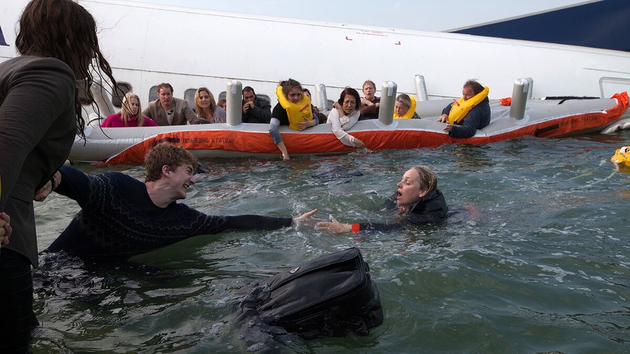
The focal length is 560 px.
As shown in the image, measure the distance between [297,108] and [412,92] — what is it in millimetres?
4273

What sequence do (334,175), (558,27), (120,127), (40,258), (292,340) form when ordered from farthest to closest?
(558,27), (120,127), (334,175), (40,258), (292,340)

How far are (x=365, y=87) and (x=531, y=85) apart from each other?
4.53m

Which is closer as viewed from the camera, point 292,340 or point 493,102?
point 292,340

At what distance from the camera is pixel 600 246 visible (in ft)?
15.9

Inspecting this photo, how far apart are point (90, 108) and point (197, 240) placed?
760 centimetres

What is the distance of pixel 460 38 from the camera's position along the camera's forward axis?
551 inches

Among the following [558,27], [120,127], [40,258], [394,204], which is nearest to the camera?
[40,258]

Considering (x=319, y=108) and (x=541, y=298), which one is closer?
(x=541, y=298)

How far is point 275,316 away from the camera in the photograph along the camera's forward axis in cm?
304

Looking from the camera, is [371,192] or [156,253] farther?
[371,192]

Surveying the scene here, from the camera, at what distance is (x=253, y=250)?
474cm

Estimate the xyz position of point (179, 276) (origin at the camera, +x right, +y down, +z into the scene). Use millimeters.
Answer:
(-986, 721, 4070)

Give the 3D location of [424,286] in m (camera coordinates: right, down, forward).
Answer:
(0.78, 0.78, 3.99)

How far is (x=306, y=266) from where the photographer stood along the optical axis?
317 centimetres

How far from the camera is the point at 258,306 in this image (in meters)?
3.21

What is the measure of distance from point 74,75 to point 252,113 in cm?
823

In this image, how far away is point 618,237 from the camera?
5020mm

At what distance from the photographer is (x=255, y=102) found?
10523 mm

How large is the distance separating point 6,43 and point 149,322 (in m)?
9.37

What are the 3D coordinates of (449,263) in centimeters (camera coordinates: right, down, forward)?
(105, 68, 438)

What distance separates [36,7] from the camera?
2084 millimetres

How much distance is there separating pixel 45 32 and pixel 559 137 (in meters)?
10.8
